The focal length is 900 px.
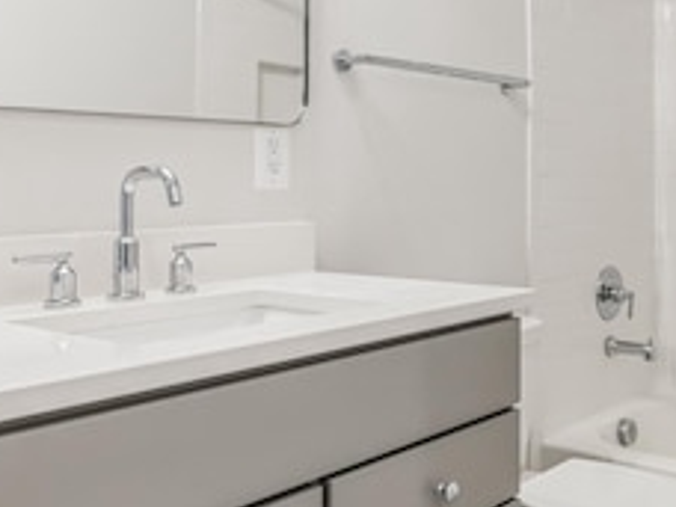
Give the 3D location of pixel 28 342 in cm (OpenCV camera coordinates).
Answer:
(-36, 10, 121)

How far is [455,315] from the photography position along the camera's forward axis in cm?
142

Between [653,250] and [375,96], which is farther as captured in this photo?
[653,250]

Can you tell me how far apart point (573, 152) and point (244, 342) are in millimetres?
1748

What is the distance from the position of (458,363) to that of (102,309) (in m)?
0.55

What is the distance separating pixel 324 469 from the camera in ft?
4.09

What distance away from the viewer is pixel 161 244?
169cm

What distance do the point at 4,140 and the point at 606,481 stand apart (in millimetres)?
1382

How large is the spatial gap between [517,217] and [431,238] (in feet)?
1.21

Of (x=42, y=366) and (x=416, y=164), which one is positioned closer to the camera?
(x=42, y=366)

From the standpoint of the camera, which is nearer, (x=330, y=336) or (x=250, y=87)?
(x=330, y=336)

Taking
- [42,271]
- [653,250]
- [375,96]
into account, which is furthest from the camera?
[653,250]

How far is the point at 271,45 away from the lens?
1857 millimetres

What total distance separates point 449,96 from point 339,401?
1.19 metres

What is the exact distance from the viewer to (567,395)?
104 inches

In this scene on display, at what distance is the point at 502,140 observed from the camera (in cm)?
241

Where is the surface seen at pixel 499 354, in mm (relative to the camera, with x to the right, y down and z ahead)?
(275, 168, 1508)

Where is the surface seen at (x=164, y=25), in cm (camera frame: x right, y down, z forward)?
(-30, -42, 172)

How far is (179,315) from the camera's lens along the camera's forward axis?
1.58m

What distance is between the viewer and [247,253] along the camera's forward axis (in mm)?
1807

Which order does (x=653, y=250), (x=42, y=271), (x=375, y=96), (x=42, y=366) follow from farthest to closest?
(x=653, y=250)
(x=375, y=96)
(x=42, y=271)
(x=42, y=366)

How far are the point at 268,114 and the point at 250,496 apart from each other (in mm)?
900

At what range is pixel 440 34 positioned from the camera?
2221mm
